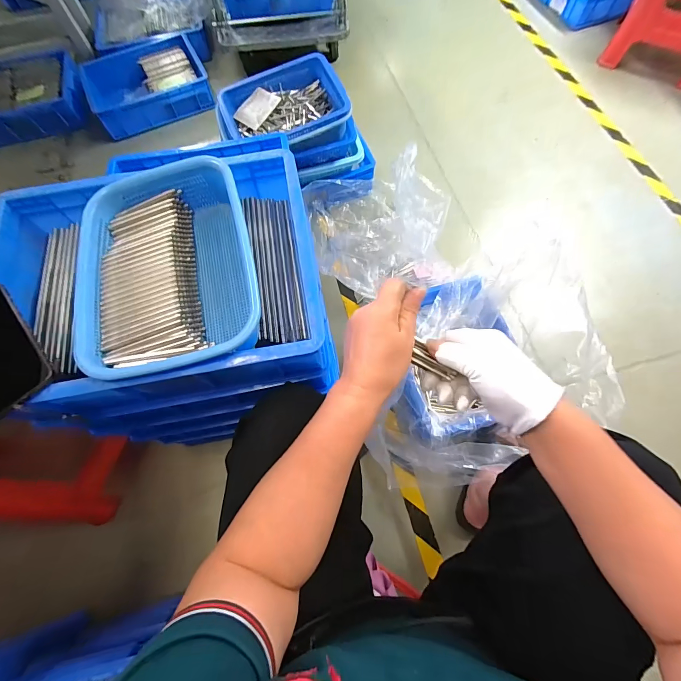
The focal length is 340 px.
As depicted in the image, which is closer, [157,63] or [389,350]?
[389,350]

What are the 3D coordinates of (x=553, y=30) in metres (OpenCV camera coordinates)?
(0.856, -1.249, 1.359)

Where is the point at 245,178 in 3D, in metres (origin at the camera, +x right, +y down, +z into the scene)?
(-0.136, -0.233, 0.484)

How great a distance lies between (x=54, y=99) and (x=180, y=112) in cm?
43.8

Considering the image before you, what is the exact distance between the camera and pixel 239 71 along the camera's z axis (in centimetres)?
138.0

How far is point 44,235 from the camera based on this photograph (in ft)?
1.625

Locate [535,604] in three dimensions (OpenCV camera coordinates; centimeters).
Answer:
(23.5, 31.9, 40.7)

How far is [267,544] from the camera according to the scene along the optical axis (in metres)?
0.287

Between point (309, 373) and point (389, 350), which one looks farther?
point (309, 373)

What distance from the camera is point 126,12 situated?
1.303 metres

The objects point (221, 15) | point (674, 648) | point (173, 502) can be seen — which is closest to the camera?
point (674, 648)

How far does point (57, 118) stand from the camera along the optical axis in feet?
4.041

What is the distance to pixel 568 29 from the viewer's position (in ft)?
4.394

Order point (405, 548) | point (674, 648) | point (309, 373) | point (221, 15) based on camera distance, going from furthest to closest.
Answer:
point (221, 15) → point (405, 548) → point (309, 373) → point (674, 648)

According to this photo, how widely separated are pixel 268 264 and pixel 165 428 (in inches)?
15.16

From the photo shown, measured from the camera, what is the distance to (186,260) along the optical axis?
17.86 inches

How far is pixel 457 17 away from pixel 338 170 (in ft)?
3.707

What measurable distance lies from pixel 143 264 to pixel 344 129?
69.7cm

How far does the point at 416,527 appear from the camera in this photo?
0.743 meters

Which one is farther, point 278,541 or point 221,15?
point 221,15

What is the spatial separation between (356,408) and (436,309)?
0.349m

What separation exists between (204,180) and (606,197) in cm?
117.6

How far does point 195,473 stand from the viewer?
823 millimetres
